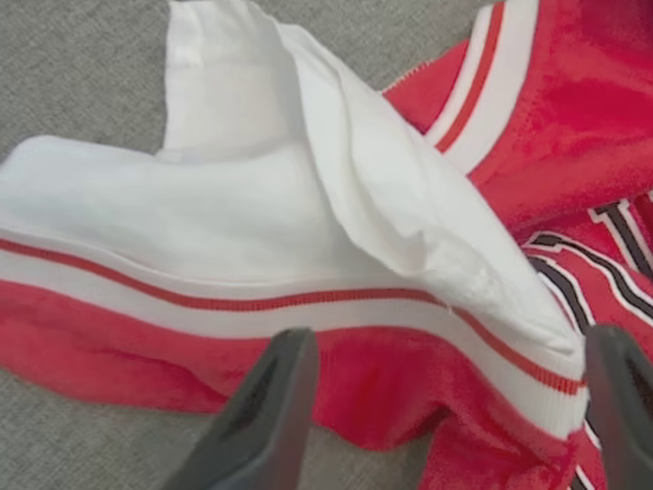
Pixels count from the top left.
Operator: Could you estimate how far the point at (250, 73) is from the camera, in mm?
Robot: 188 mm
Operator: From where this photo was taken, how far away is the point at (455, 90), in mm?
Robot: 194 mm
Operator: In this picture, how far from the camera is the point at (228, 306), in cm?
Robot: 15.7 cm
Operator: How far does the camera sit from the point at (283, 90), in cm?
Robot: 18.0 cm
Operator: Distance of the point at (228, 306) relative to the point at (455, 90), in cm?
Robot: 9.0 cm
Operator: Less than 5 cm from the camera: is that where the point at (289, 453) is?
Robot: no
